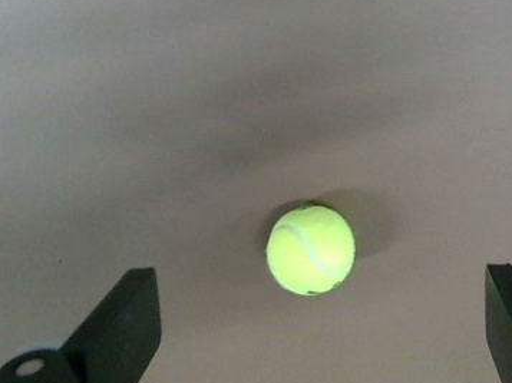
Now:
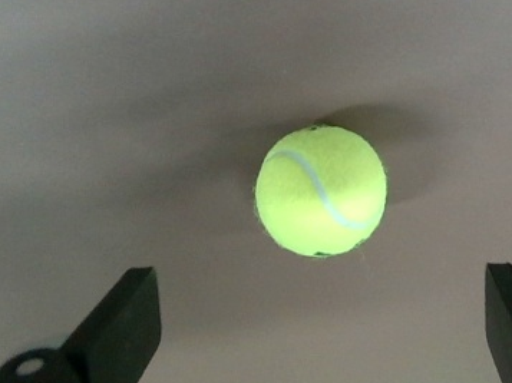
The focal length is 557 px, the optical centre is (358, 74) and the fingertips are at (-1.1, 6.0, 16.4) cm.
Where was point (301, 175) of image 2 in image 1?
[295, 240]
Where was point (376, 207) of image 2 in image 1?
[347, 259]
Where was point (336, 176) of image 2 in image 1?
[318, 240]
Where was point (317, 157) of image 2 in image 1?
[306, 227]
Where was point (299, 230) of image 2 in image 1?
[295, 277]
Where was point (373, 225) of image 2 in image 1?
[346, 272]
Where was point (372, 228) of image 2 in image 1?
[345, 274]
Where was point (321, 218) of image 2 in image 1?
[310, 268]
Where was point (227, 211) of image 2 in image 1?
[247, 267]
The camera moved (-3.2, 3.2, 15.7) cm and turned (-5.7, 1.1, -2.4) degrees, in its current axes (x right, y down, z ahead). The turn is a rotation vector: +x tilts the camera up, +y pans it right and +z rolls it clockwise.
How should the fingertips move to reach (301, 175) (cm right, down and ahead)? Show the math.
Same point in image 1: (295, 240)
Lens distortion: small
Without the rotation = (295, 240) rotated by (5.7, -1.1, 2.4) degrees = (280, 179)
Parallax in x = 280 - 301 = -21 px
Pixels from centre = 280 - 358 = -78 px
Depth = (focal length * move right - pixels from centre * move ahead) / parallax = (557 * (-3.2) - (-78) * 15.7) / (-21) = (-1782.4 - (-1224.6)) / (-21) = -557.8 / (-21) = 26.6 cm
Right of the camera = (x - centre x) * depth / focal length = (301 - 358) * 26.6 / 557 = -2.7 cm
Down from the camera = (y - centre y) * depth / focal length = (175 - 74) * 26.6 / 557 = 4.8 cm
Offset = (right, down, depth) - fingertips = (-2.7, 4.8, 26.6) - (-1.1, 6.0, 16.4) = (-1.6, -1.2, 10.2) cm
Would the fingertips close on that exact spot? no
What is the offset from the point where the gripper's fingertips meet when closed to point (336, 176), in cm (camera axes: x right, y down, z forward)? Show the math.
Same point in image 1: (318, 240)
Lens distortion: small, but the point shifts too little to triangulate reliably
Depth by eye: about 26.8 cm
Right of the camera = (x - centre x) * depth / focal length = (336 - 358) * 26.8 / 557 = -1.1 cm
Down from the camera = (y - centre y) * depth / focal length = (176 - 74) * 26.8 / 557 = 4.9 cm
Offset = (right, down, depth) - fingertips = (-1.1, 4.9, 26.8) - (-1.1, 6.0, 16.4) = (0.0, -1.1, 10.4) cm
Would the fingertips close on that exact spot? no
